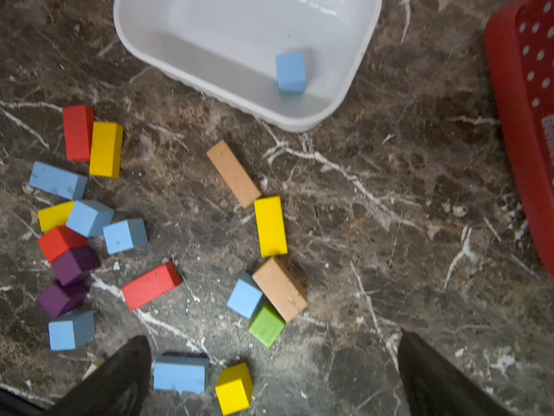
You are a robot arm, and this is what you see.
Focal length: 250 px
The real-world distance between point x=160, y=172 and point x=459, y=235 is approximately 35.5 centimeters.
Point x=160, y=172 appears at a camera distance of 30.6 centimeters.
Relative to the camera, point x=159, y=71 sits at a depth of 30.7 centimeters.
Point x=179, y=6 lies at roughly 30.1 centimeters from the camera.
